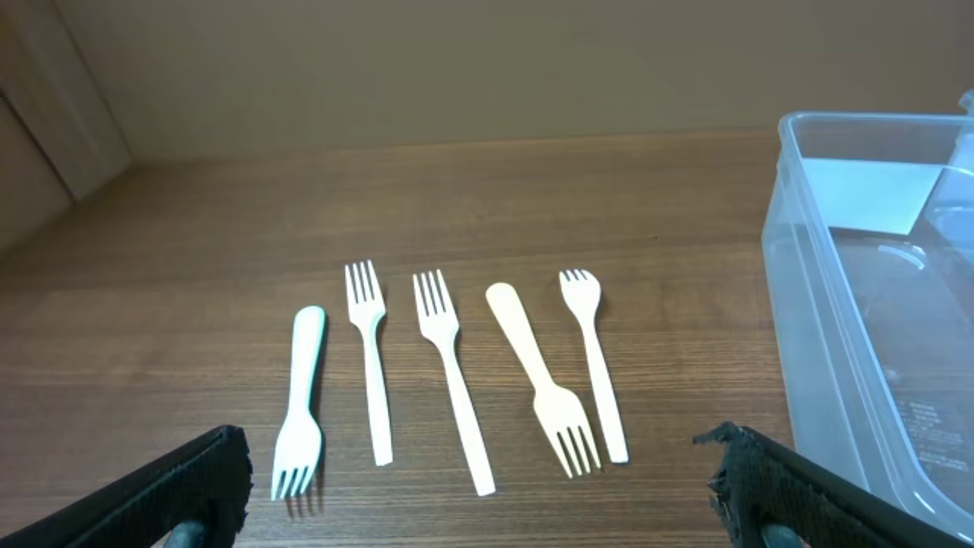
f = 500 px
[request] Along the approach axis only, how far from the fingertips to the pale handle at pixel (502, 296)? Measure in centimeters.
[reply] 25.5 cm
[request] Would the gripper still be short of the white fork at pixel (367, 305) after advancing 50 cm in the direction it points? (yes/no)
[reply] no
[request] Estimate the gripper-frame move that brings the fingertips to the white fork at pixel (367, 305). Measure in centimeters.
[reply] left by 9.2 cm, down by 11.3 cm and forward by 25.6 cm
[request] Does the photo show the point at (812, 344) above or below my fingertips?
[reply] above
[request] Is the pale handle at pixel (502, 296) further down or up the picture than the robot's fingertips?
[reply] up
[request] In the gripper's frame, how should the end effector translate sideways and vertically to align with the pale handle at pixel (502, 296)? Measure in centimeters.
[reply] right by 1.1 cm and down by 10.5 cm
